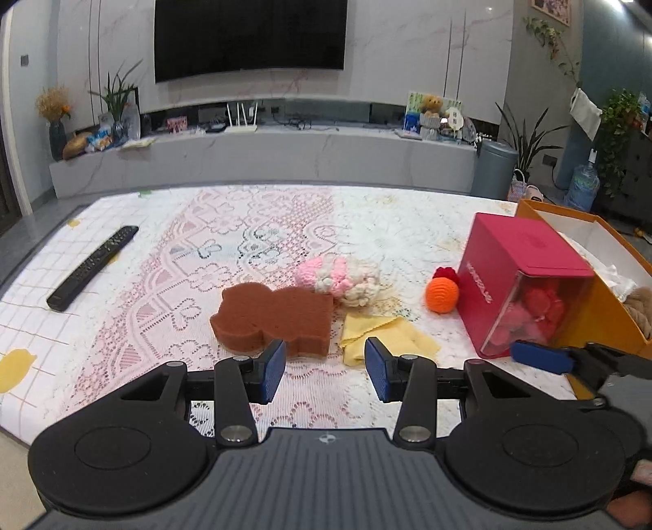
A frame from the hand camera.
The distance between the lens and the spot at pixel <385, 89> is 1.6 metres.
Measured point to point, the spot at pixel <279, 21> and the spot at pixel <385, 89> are 0.8 metres apart.
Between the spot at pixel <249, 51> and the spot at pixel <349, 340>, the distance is 1.8 metres.
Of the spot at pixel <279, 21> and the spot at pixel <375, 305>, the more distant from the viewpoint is the spot at pixel <279, 21>.
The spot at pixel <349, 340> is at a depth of 0.3 metres.
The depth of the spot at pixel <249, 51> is 1.4 metres.
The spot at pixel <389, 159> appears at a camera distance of 1.7 metres.
